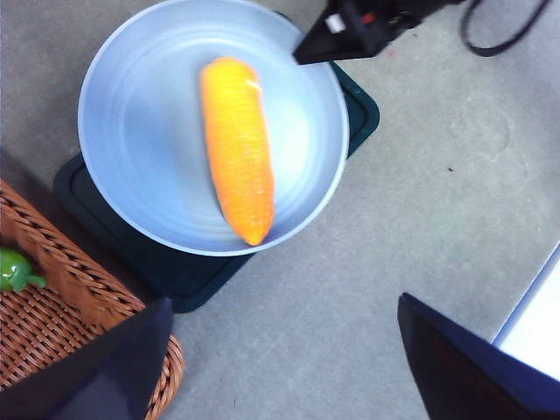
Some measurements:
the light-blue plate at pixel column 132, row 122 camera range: 12.8 inches
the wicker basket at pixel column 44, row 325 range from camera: 11.8 inches
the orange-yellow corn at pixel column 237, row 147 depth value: 11.6 inches
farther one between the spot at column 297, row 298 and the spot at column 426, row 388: the spot at column 297, row 298
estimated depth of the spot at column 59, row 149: 13.3 inches
